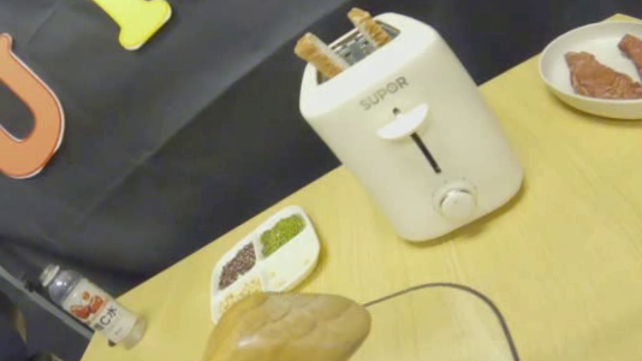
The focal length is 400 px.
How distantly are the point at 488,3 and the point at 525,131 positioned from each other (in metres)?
0.28

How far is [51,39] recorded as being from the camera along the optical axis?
0.54 m

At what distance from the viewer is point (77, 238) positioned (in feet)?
2.37

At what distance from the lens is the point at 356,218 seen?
0.44m

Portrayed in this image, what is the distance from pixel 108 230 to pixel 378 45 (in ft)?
2.23

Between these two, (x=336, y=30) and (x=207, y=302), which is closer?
(x=207, y=302)

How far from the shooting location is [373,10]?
522mm

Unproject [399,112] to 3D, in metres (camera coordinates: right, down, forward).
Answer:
(0.056, -0.054, 0.264)

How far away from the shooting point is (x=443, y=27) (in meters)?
0.53

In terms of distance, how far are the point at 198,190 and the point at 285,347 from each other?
0.64 meters

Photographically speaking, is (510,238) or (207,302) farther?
(207,302)

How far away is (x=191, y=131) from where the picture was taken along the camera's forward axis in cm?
62.6

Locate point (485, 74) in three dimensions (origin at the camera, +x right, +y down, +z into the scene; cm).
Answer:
(26.8, -19.7, 55.9)

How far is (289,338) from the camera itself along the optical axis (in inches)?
3.00

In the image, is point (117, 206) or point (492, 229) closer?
point (492, 229)

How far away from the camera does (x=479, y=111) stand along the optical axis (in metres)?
0.28

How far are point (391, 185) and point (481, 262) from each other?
0.10 metres
